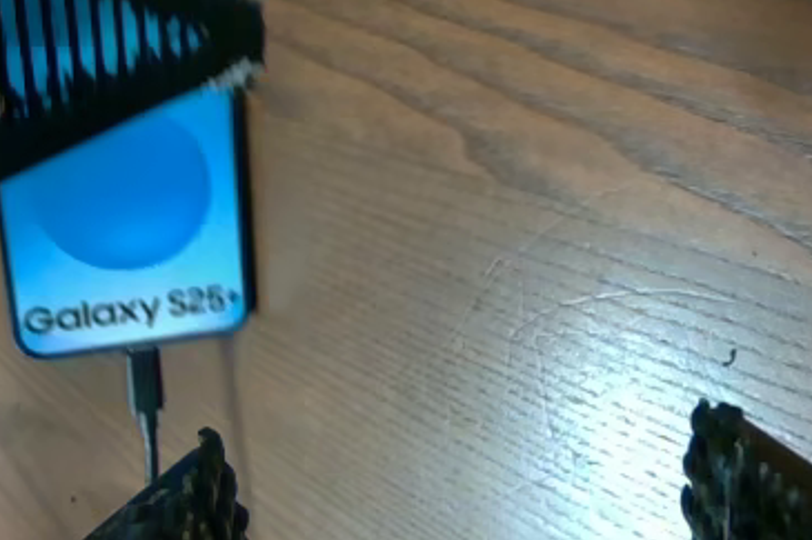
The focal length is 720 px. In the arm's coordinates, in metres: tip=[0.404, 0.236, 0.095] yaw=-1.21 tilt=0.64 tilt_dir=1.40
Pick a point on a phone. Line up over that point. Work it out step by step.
Phone: pixel (123, 218)
Going straight down, the gripper lands at: (663, 328)
Offset right in the image: about -0.168 m
Offset up in the image: about 0.020 m
Image right, in the arm's axes = (cos(yaw), sin(yaw)) = (cos(-1.21), sin(-1.21)) = (0.353, -0.936)
Image up, in the arm's axes = (-sin(yaw), cos(yaw)) = (0.936, 0.353)
Move = offset right * image right + offset up * image up = -0.168 * (0.353, -0.936) + 0.020 * (0.936, 0.353) = (-0.041, 0.164) m
Goal = tip + move = (0.404, 0.236) + (-0.041, 0.164) = (0.363, 0.400) m
Distance to move = sqrt((-0.041)^2 + 0.164^2) = 0.169 m
Lined up before moving (within 0.02 m)? 0.169 >= 0.02, so no
